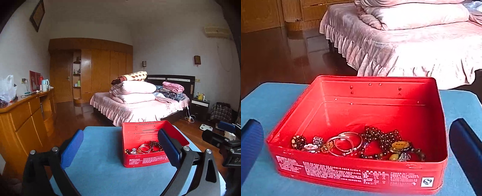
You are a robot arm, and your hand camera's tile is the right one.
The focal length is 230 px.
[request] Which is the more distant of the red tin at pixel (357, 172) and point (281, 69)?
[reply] Farther: point (281, 69)
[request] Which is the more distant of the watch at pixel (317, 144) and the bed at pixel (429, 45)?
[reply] Farther: the bed
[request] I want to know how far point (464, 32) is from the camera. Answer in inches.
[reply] Roughly 45.6 in.
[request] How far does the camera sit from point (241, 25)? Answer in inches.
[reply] The camera is 137.4 in from point (241, 25).
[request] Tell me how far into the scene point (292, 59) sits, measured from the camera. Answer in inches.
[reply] About 93.3 in.
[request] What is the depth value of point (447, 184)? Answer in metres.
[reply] 0.298 m or so.
